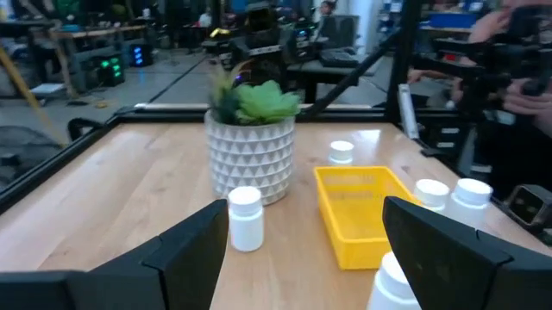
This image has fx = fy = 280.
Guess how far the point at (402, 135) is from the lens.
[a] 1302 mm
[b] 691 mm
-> [b] 691 mm
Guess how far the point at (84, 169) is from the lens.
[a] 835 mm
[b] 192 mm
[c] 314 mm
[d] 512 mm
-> [d] 512 mm
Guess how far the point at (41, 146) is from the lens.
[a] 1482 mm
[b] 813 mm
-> [a] 1482 mm
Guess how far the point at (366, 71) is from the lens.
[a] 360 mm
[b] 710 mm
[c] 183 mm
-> [b] 710 mm
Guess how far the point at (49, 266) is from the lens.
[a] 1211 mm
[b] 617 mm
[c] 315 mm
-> [c] 315 mm
